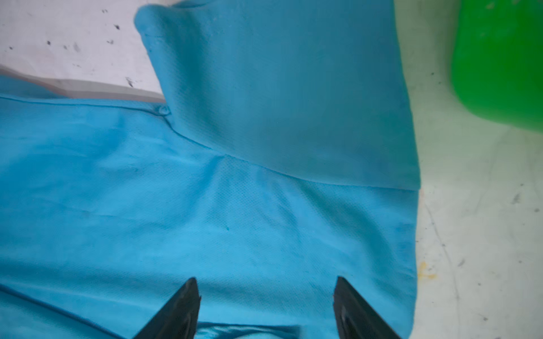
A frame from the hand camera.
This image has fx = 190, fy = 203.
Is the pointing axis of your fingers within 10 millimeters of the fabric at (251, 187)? no
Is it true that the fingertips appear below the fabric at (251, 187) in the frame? yes
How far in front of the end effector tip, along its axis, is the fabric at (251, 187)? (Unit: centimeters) 6.2 centimeters
